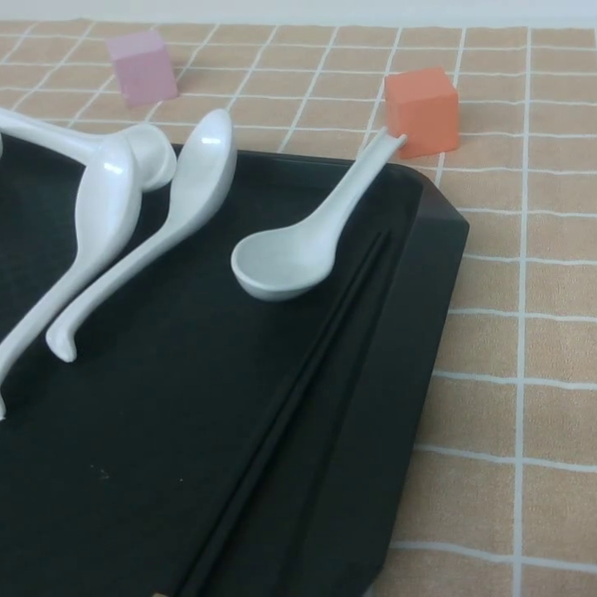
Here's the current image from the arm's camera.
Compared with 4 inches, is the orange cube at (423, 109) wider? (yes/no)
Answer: no
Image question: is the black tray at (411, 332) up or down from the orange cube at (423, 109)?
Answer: down
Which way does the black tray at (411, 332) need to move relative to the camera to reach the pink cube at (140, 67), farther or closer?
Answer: farther
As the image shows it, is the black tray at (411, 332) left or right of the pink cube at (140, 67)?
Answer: right
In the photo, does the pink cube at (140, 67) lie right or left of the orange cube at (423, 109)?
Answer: left
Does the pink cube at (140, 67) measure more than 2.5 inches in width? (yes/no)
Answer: no
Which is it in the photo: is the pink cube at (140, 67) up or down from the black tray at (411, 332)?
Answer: up
